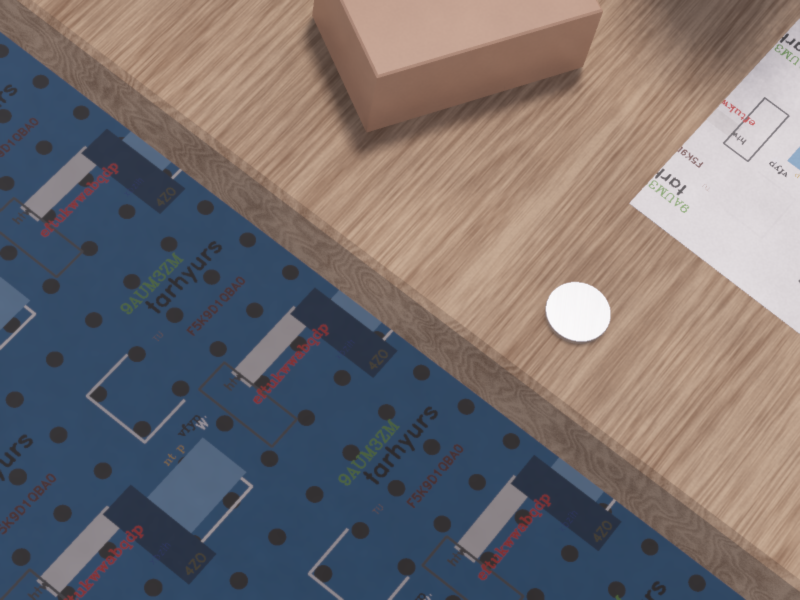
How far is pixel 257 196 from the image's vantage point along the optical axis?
1.878 feet

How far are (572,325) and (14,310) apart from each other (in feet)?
2.965

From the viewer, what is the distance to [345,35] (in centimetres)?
56.3

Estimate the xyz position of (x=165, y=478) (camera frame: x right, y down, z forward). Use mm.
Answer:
(-162, 123, 1354)

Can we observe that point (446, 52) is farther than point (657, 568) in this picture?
No

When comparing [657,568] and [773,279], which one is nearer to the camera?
[773,279]

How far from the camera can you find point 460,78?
1.862 ft

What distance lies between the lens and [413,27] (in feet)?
1.822

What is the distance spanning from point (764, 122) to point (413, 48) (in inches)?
4.52

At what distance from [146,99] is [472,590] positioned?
82.1 centimetres

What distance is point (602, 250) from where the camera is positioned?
566 mm

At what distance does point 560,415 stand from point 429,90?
0.102 meters

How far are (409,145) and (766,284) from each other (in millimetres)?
111

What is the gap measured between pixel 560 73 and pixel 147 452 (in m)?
0.821

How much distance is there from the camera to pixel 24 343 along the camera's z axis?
1386 mm

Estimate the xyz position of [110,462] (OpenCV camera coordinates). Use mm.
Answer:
(-200, 112, 1354)

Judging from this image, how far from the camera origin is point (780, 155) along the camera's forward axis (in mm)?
587

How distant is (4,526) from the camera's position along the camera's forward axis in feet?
4.348

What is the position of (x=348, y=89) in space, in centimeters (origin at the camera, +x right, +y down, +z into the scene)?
(-1.5, -6.2, 57.7)

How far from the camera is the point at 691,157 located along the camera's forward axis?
583mm

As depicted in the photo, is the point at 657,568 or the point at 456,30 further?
the point at 657,568
